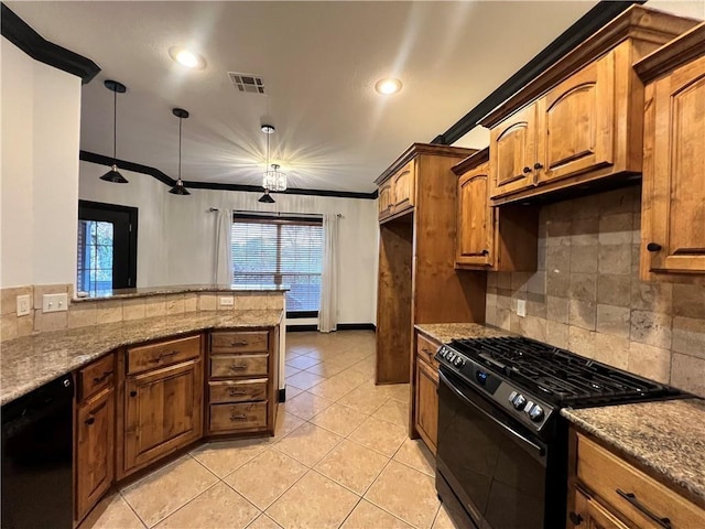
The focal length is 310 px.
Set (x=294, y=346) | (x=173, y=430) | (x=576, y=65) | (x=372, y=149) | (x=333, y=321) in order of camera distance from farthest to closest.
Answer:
1. (x=333, y=321)
2. (x=294, y=346)
3. (x=372, y=149)
4. (x=173, y=430)
5. (x=576, y=65)

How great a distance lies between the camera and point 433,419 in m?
2.16

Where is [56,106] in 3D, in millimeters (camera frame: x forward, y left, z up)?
(2014, 1951, 1043)

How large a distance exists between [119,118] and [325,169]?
241 centimetres

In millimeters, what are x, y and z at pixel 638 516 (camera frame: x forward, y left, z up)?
(895, -838, -738)

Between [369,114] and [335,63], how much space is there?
0.76 meters

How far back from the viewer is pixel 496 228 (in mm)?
2008

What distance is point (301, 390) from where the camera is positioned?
3354 mm

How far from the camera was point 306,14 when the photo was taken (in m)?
1.66

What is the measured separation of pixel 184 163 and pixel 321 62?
3098 millimetres

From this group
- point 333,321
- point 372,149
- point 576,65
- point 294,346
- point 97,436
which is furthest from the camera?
point 333,321

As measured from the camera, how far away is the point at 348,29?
1.75 meters

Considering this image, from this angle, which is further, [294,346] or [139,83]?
[294,346]

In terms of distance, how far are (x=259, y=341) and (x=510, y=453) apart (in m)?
1.77

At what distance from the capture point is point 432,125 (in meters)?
2.94

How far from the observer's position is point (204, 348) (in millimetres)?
2275

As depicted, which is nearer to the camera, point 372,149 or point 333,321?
point 372,149

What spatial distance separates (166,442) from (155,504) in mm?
364

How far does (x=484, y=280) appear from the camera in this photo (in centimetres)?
257

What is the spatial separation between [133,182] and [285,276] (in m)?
2.73

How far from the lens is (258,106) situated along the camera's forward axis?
2652 millimetres

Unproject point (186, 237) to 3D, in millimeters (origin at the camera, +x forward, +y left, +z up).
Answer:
(5355, 2909, 474)

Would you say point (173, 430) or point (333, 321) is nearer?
point (173, 430)
